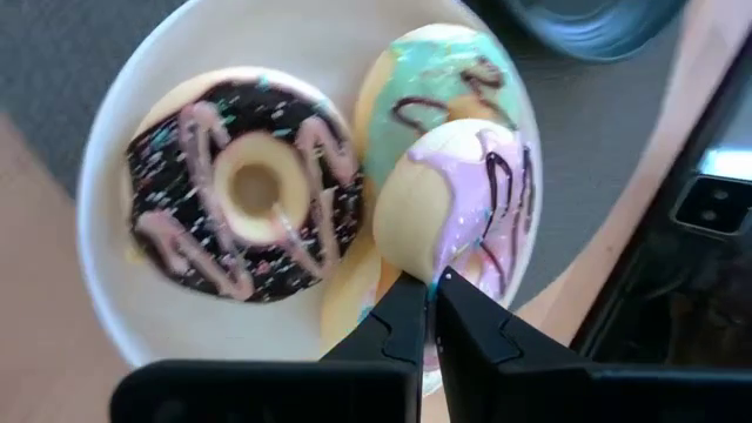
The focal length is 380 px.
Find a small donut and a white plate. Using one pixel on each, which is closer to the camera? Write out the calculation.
Small donut: at (247, 175), depth ≈ 12.4 cm
White plate: at (320, 39), depth ≈ 14.8 cm
Compare the depths: 12.4 < 14.8
Closer: small donut
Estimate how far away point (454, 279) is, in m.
0.091
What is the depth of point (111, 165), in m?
0.108
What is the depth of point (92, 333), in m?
0.138
